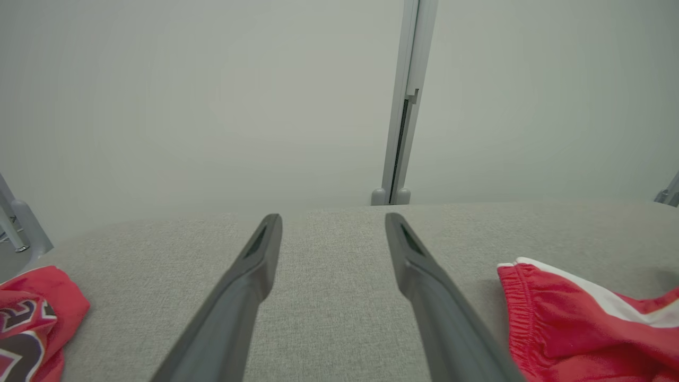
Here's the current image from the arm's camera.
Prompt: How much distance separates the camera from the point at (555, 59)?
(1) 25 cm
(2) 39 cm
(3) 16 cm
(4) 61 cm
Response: (4)

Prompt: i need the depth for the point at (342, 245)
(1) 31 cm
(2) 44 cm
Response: (1)

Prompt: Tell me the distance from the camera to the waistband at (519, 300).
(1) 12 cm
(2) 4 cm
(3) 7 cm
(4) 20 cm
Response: (4)

